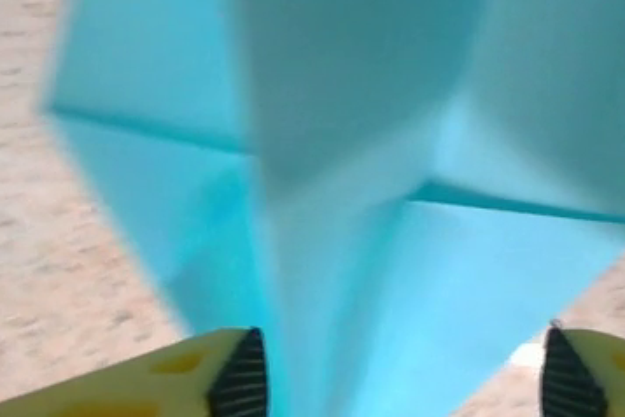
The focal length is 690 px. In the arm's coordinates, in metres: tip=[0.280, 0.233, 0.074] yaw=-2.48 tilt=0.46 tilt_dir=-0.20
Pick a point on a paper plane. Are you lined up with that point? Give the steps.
Paper plane: at (375, 32)
Spot straight below the gripper: (483, 241)
Gap right in the picture ≈ -0.021 m
Gap up in the picture ≈ 0.045 m
Picture right, in the arm's axes = (cos(yaw), sin(yaw)) = (cos(-2.48), sin(-2.48)) = (-0.789, -0.614)
Picture up, in the arm's axes = (-sin(yaw), cos(yaw)) = (0.614, -0.789)
Move = gap right × picture right + gap up × picture up = -0.021 × (-0.789, -0.614) + 0.045 × (0.614, -0.789) = (0.044, -0.023) m
Goal = tip + move = (0.280, 0.233) + (0.044, -0.023) = (0.324, 0.210) m
Length of the move = √(0.044² + (-0.023)²) = 0.050 m
Lined up (within 0.02 m)? 0.050 ≥ 0.02, so no
